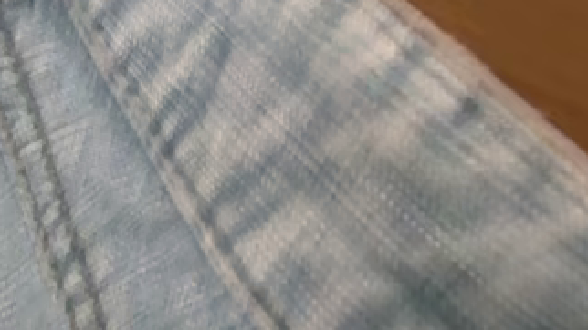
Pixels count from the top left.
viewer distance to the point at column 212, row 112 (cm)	14.3
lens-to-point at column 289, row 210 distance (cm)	13.3
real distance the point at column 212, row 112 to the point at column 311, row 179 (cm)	3.0
